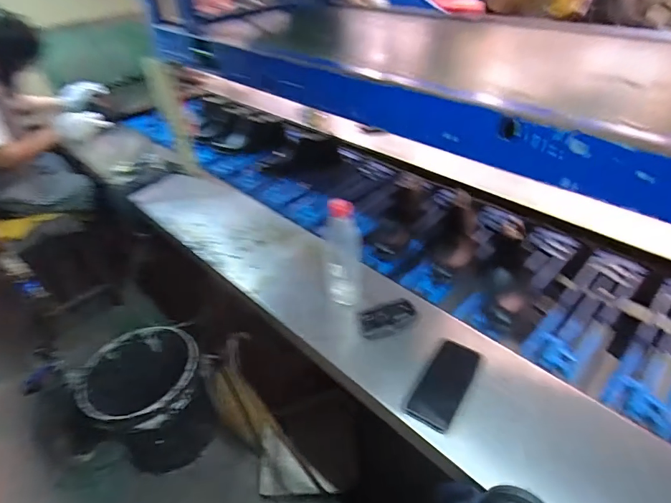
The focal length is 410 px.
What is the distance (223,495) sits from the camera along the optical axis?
4.053 feet

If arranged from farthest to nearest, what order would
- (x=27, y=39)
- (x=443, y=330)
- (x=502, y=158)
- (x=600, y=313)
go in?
(x=27, y=39) > (x=600, y=313) > (x=443, y=330) > (x=502, y=158)

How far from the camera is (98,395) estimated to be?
1241 millimetres

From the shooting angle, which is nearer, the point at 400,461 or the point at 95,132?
the point at 400,461

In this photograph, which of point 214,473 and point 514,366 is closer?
point 514,366

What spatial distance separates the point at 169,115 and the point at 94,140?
65.5 cm

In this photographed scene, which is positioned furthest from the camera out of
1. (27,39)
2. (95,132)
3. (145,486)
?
(95,132)

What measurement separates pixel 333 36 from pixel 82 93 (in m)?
1.18

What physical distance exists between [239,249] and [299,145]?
59.6 centimetres

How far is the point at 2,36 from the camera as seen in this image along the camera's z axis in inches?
51.08

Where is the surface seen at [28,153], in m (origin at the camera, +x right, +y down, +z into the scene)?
(-1.127, -0.360, 1.530)

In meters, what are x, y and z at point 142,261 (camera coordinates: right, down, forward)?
(-0.639, 0.035, 1.375)

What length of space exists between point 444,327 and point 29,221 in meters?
1.61

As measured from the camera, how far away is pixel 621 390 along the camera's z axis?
735 millimetres

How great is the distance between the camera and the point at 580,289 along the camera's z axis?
896mm

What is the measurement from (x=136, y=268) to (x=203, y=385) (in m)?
0.45

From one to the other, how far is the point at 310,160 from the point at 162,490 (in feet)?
3.69

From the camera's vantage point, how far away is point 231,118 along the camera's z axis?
5.424ft

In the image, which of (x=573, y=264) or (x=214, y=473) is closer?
(x=573, y=264)

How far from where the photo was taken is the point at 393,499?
123.7 cm

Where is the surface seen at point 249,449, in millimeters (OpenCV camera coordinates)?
(-270, 624, 1300)

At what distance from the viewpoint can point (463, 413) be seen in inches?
26.47

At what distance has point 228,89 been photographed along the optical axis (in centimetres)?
199.6
